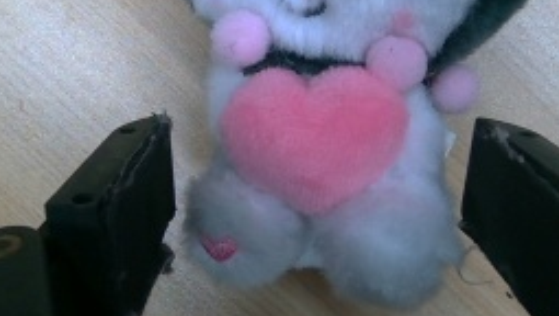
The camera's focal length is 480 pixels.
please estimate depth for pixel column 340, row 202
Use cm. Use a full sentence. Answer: Pixel column 340, row 202 is at a depth of 7.9 cm.
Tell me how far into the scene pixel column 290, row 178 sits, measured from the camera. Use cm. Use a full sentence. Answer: The depth of pixel column 290, row 178 is 8.0 cm.
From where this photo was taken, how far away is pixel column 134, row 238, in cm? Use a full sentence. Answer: The z-distance from the camera to pixel column 134, row 238 is 7.7 cm.
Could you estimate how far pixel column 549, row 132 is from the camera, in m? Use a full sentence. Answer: Measured from the camera, pixel column 549, row 132 is 0.124 m away.
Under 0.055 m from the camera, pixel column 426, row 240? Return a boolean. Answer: false
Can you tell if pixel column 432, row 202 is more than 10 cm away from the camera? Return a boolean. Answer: false
